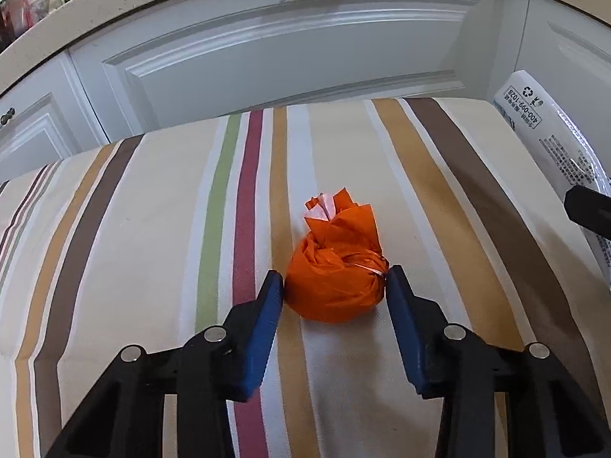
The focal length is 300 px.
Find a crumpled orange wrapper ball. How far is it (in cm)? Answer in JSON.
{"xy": [337, 266], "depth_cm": 11.0}
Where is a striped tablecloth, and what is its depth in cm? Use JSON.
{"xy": [137, 218], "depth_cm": 17.0}
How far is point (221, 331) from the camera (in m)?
0.08
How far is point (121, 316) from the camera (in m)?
0.12
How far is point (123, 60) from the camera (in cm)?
30.8
